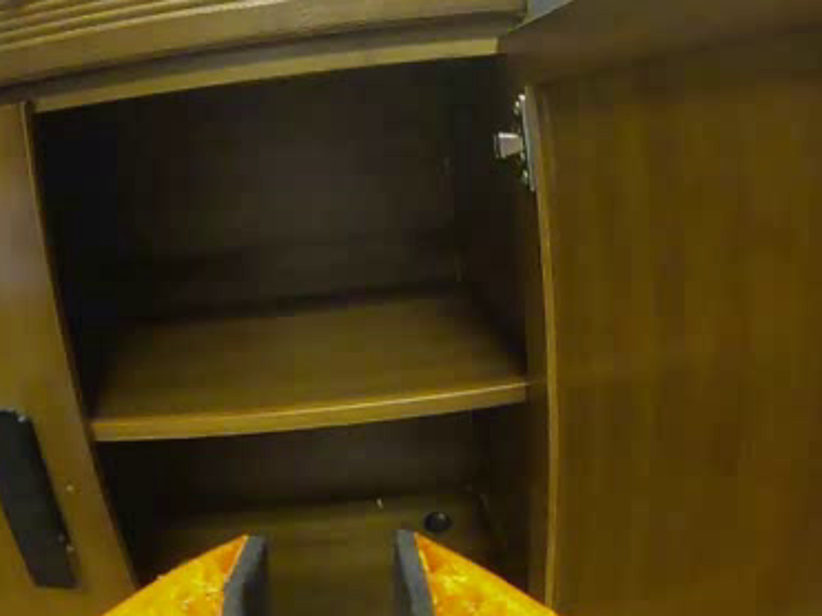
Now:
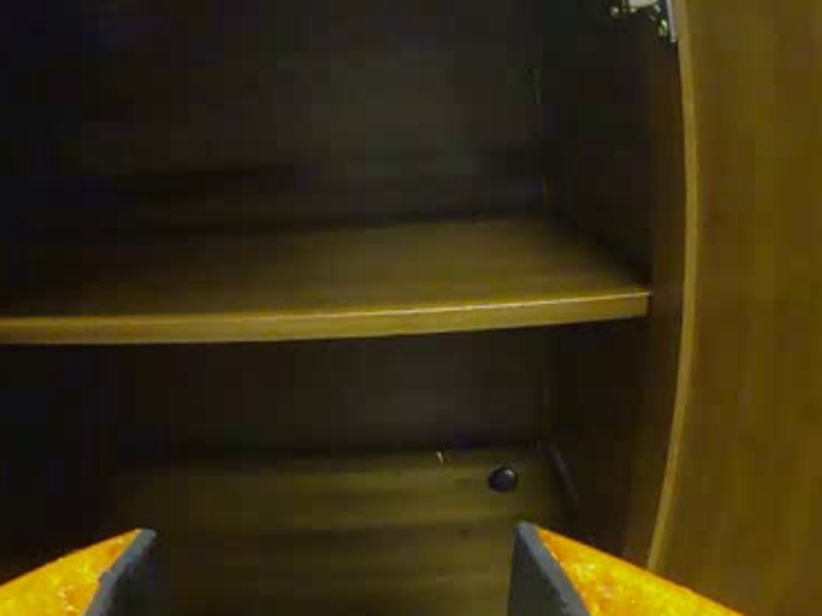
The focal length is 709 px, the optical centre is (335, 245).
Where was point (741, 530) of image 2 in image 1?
[598, 574]
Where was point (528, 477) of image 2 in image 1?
[458, 517]
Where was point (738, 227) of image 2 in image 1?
[586, 341]
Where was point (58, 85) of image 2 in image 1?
hidden
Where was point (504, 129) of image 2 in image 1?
[420, 210]
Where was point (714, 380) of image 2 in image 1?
[579, 455]
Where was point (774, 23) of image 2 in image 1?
[605, 191]
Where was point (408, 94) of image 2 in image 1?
[332, 182]
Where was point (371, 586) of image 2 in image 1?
out of view
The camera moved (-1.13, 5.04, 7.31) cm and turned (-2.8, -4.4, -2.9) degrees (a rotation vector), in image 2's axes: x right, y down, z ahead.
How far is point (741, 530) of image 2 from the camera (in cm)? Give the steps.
Same point in image 1: (598, 574)
Lens distortion: too large to triangulate
Depth by eye ≈ 23.0 cm
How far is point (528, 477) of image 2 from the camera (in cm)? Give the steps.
Same point in image 1: (458, 517)
Lens distortion: too large to triangulate
Depth by eye ≈ 62.7 cm
